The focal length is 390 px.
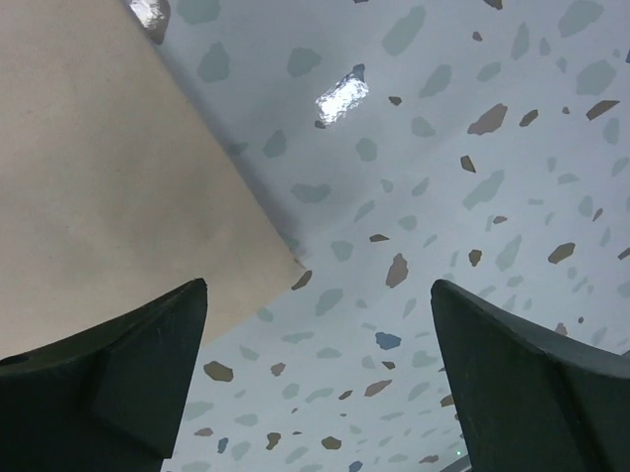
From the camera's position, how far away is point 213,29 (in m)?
0.140

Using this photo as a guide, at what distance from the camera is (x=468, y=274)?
230mm

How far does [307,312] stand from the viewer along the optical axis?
0.698 ft

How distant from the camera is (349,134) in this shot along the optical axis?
0.171 m

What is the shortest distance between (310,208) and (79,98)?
99 millimetres

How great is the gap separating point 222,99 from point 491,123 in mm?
124

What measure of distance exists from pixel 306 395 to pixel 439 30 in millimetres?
212

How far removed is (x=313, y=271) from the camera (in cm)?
20.1

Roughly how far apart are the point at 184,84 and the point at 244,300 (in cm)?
10.4

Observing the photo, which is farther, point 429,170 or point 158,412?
point 429,170

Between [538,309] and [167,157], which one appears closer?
[167,157]

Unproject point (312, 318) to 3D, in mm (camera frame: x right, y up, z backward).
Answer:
(-2, -46, -216)

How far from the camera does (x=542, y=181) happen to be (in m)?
0.210

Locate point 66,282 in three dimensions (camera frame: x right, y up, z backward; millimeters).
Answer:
(-108, -20, -170)

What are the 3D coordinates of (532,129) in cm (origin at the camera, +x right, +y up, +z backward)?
(10.9, 5.3, -19.2)

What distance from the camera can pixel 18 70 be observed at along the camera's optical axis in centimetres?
13.2

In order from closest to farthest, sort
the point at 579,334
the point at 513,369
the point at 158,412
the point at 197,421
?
the point at 513,369 → the point at 158,412 → the point at 197,421 → the point at 579,334

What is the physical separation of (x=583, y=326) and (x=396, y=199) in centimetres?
21.0

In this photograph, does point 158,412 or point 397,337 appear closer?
point 158,412

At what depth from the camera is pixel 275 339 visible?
216mm

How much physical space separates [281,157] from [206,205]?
0.038m

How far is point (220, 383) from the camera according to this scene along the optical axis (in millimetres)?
223

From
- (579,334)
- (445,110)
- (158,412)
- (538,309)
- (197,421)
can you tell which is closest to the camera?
(158,412)
